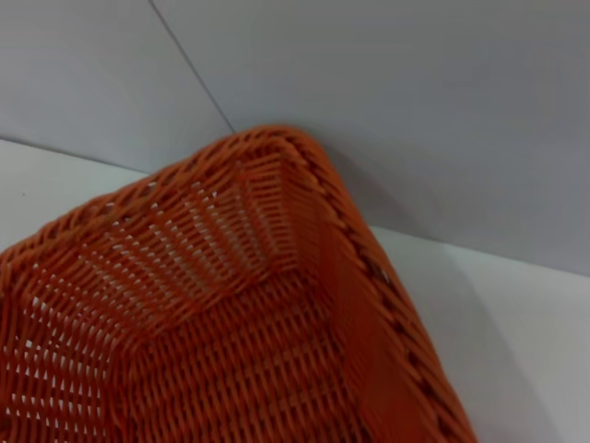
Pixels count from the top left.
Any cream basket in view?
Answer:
No
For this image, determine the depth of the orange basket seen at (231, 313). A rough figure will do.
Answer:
Roughly 35 centimetres
